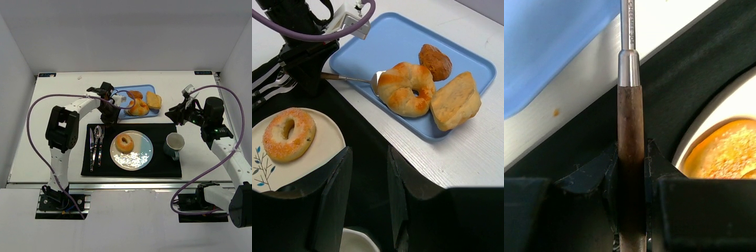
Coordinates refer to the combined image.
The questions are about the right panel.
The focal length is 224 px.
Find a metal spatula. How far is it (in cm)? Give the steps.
Pixel: (630, 121)
Edges: (617, 115), (643, 115)
Size in the image = 643 - 617 = 26 px
Physical size: about 1.2 cm
Depth = focal length * physical size / size in the image = 224 * 1.2 / 26 = 10.3 cm
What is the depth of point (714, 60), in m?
0.14
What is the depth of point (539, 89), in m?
0.12
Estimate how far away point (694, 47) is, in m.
0.13
